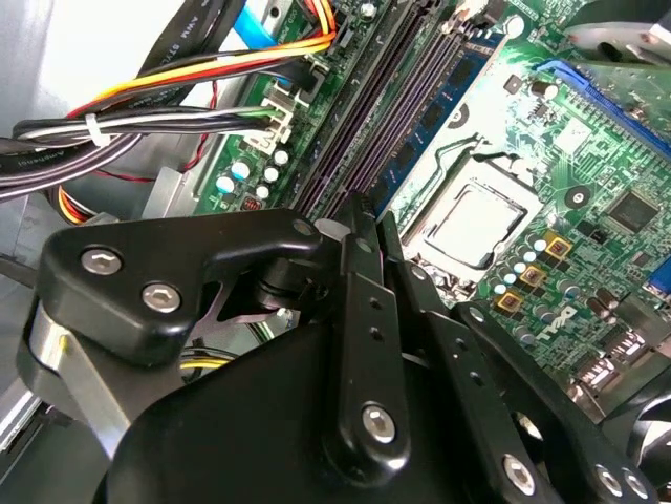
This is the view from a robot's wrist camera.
Question: Give me the depth of the CPU at (472, 219). Report lengths in meters.
Answer: The CPU at (472, 219) sits about 0.195 m away.

Question: What's the as-the-crow-flies distance from the CPU at (472, 219) to pixel (501, 319) (meters)?
Answer: I get 0.069 m.

Question: Depth of pixel (437, 309) minus depth of pixel (291, 413) (meters)?
Answer: Roughly 0.047 m farther from the camera.

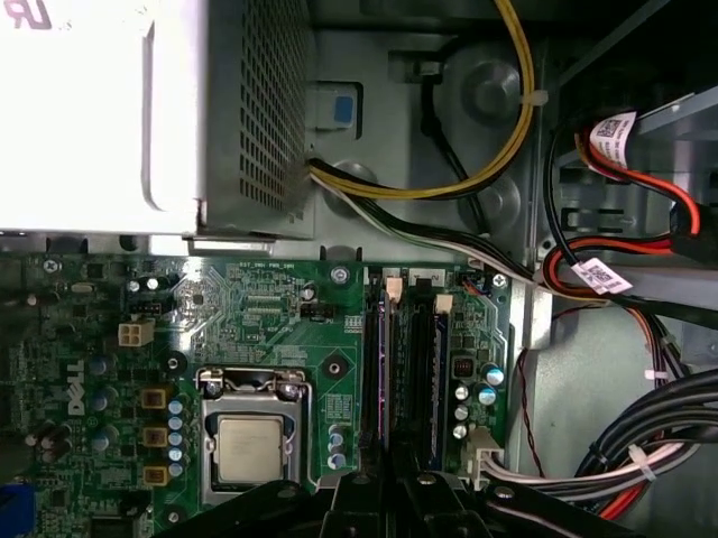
Question: Give me the depth of pixel (679, 86). Report lengths in meters.
Answer: Pixel (679, 86) sits about 0.126 m away.

Question: What's the as-the-crow-flies distance from the silver processor at (249, 447) to the metal power supply box at (136, 112) (meters)?
Answer: I get 0.176 m.

Question: Depth of pixel (641, 194) minus depth of the metal power supply box at (136, 112) (meters)?
Answer: Roughly 0.147 m farther from the camera.

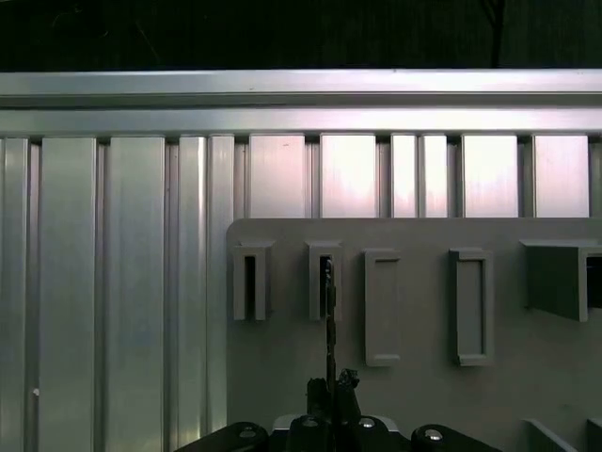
Question: Give me the depth of the block at (314, 282). Report lengths in meters.
Answer: The block at (314, 282) sits about 0.183 m away.

Question: What's the as-the-crow-flies distance from the block at (314, 282) to pixel (568, 314) (meters)?
Answer: I get 0.115 m.

